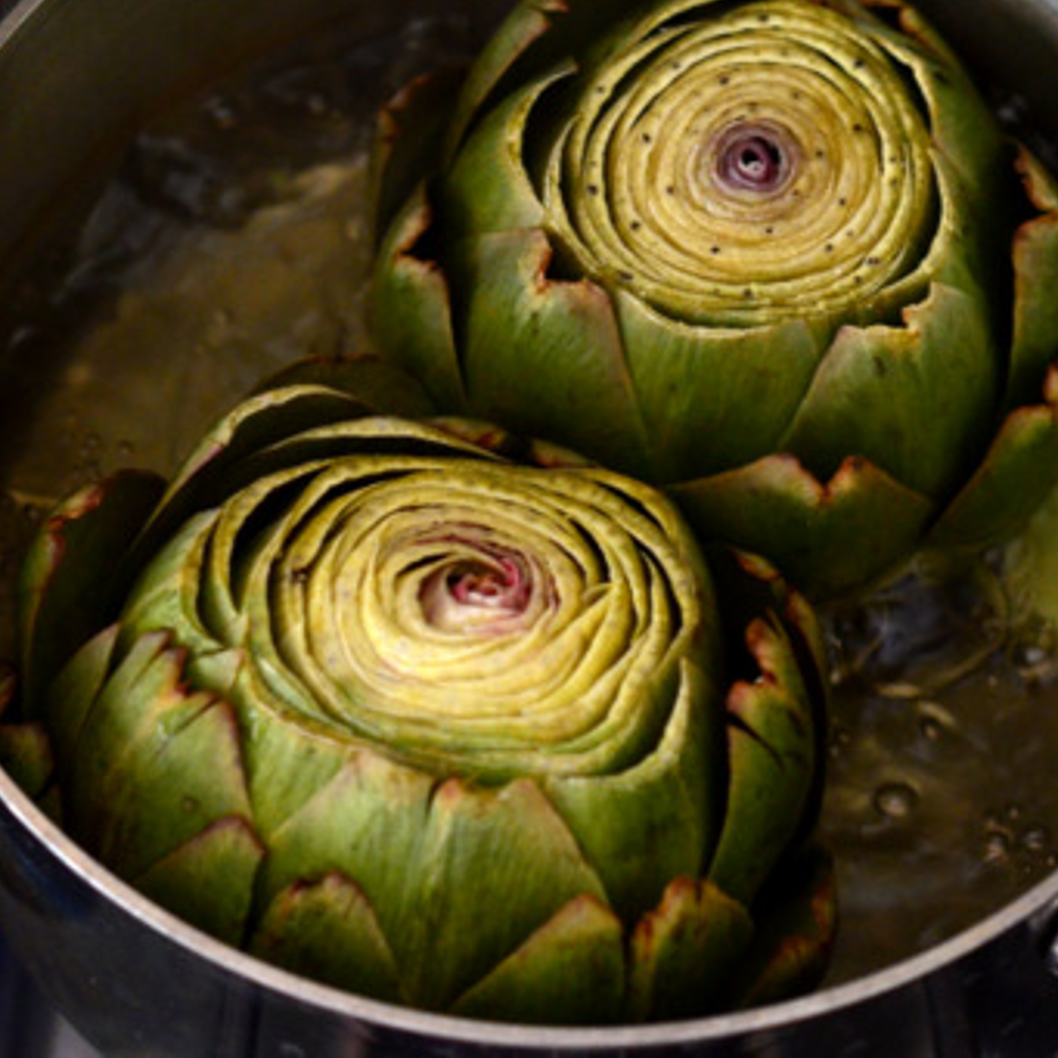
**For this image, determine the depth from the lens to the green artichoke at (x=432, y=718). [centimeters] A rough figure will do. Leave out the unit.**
50

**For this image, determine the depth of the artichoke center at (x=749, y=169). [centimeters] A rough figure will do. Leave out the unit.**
55

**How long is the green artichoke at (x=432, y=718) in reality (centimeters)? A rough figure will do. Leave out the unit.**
11

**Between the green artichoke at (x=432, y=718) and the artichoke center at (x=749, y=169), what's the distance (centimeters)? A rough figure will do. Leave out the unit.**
10

